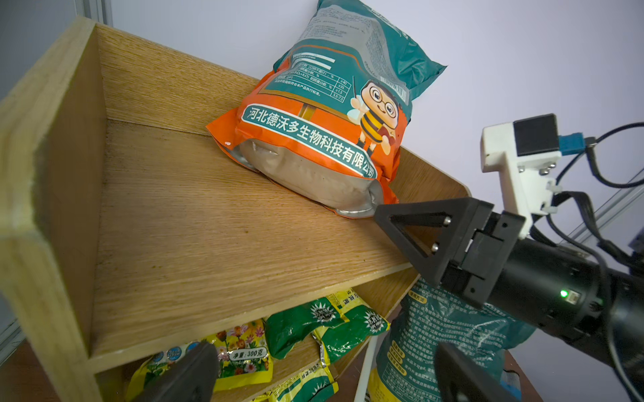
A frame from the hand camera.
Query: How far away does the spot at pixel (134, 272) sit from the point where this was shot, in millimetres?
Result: 125
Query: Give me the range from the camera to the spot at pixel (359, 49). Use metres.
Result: 0.258
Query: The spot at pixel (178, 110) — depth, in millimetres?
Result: 268
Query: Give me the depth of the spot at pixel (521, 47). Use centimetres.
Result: 46.9
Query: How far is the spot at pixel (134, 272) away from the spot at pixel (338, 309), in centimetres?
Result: 23.2
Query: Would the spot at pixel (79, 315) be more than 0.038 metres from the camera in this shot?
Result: Yes
